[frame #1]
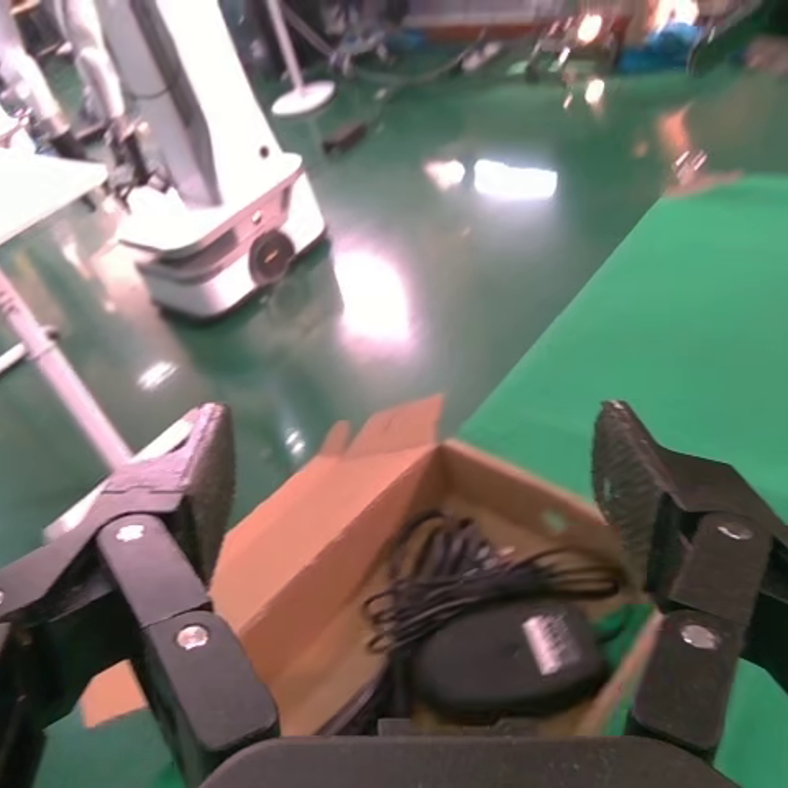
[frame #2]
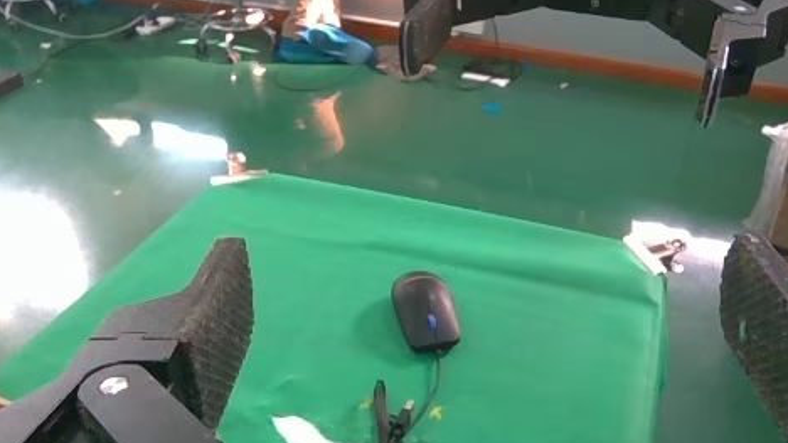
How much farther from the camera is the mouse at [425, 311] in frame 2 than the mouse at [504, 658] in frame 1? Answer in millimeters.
322 millimetres

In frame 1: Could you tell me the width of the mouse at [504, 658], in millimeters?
approximately 60 millimetres

